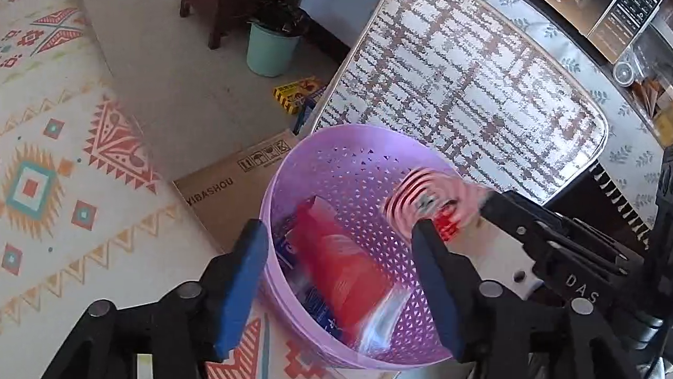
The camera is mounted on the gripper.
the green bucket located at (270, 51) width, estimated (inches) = 7.9
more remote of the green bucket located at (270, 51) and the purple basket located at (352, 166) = green bucket
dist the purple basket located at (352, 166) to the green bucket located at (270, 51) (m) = 1.133
